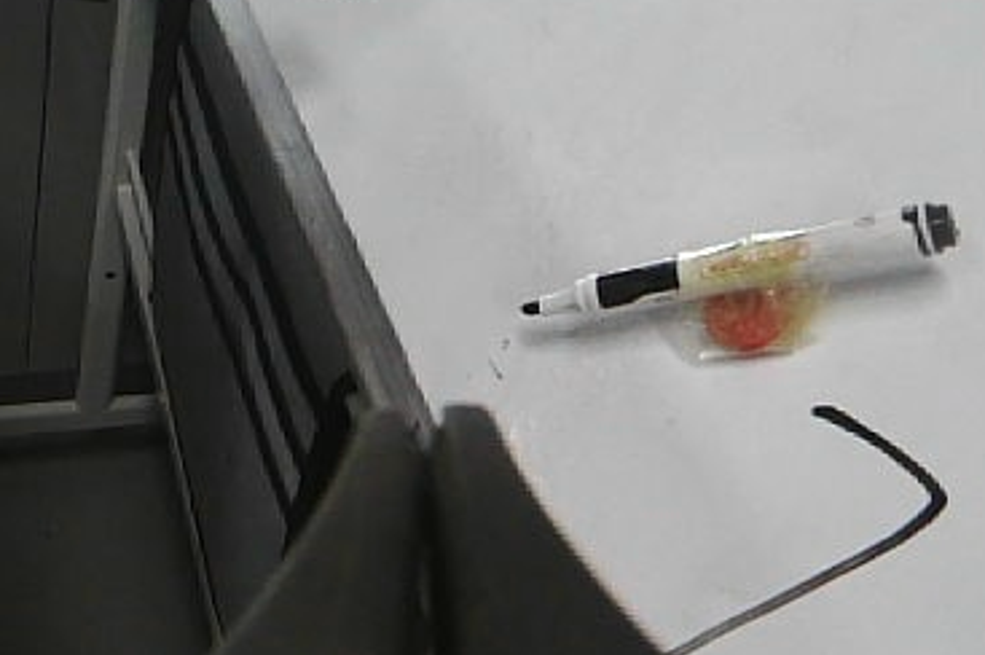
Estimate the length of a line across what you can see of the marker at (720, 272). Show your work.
Real span ≈ 13.8 cm
Endpoints: (522, 310), (954, 228)
Span in the image = sqrt((954 - 522)^2 + (310 - 228)^2) = 440 px
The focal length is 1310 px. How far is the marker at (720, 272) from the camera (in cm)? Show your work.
Depth = focal length * real span / span in the image = 1310 * 13.8 / 440 = 41.1 cm
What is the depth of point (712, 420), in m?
0.399
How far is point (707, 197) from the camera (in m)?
0.450
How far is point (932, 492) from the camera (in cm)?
35.5
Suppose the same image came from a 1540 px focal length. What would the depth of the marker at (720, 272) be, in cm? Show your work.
Depth = focal length * real span / span in the image = 1540 * 13.8 / 440 = 48.3 cm
